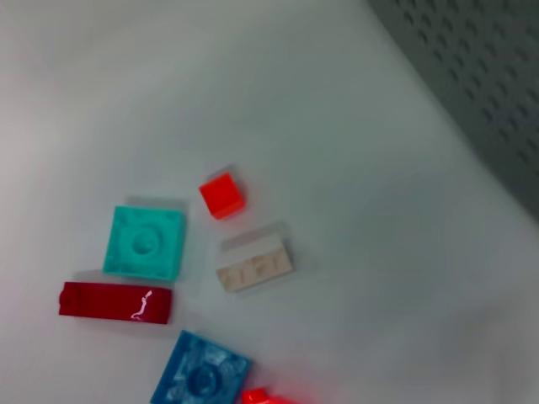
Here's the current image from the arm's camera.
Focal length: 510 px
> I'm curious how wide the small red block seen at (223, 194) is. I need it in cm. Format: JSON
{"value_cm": 1.6}
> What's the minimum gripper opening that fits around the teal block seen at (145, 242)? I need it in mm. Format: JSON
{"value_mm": 33}
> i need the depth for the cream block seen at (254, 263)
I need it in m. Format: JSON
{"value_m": 0.227}
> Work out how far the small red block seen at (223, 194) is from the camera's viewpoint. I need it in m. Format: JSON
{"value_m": 0.229}
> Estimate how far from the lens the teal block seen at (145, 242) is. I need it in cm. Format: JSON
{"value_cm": 22.9}
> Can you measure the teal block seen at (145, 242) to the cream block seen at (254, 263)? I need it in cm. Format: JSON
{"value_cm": 5.0}
